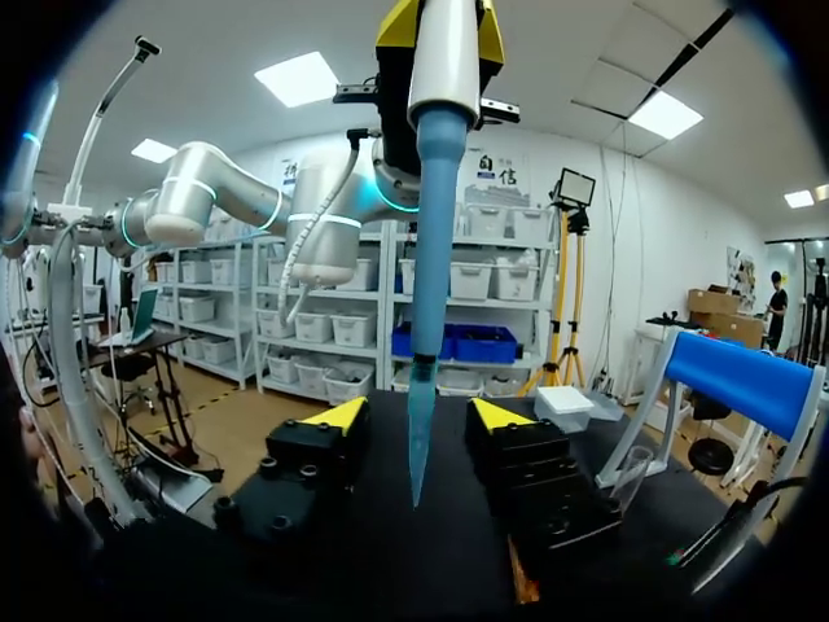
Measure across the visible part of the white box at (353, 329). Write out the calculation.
Physical size ~ 25.3 cm
Edges: (353, 312), (353, 346)
Size in pixels = 346 - 312 = 34 px
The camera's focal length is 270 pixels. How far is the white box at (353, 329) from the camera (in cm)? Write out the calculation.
Depth = focal length * physical size / size in pixels = 270 * 25.3 / 34 = 200.9 cm
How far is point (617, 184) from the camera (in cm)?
207.4
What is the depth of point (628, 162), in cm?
203.7
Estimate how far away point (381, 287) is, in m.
1.876
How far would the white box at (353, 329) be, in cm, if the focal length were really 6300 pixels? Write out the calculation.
Depth = focal length * physical size / size in pixels = 6300 * 25.3 / 34 = 4687.9 cm
